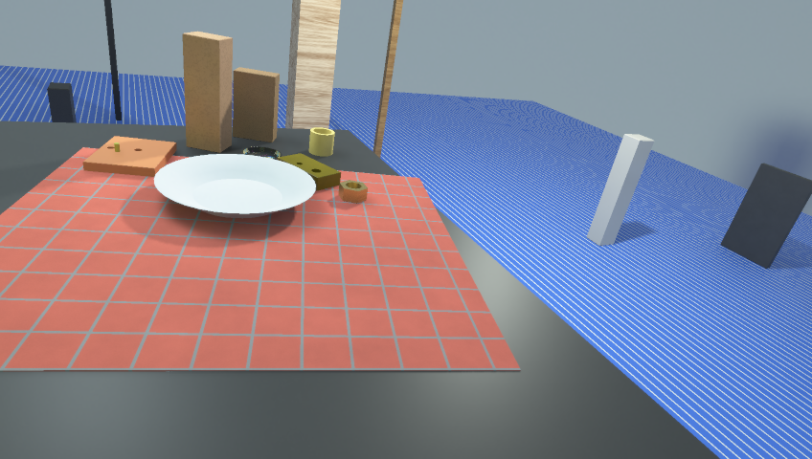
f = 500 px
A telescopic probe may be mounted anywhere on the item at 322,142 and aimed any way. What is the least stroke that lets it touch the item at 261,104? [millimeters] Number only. 59
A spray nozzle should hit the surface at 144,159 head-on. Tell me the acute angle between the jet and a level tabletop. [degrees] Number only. 90
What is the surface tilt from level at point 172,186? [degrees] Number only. 31
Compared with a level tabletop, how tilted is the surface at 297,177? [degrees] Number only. 30
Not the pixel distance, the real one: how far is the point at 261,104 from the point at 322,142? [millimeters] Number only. 108
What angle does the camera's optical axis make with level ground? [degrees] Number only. 26
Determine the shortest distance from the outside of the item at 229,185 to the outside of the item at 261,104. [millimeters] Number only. 134
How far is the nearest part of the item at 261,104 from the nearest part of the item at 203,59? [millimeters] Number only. 39
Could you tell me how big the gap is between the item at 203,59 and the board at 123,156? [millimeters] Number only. 21
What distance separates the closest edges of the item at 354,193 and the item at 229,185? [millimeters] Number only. 36
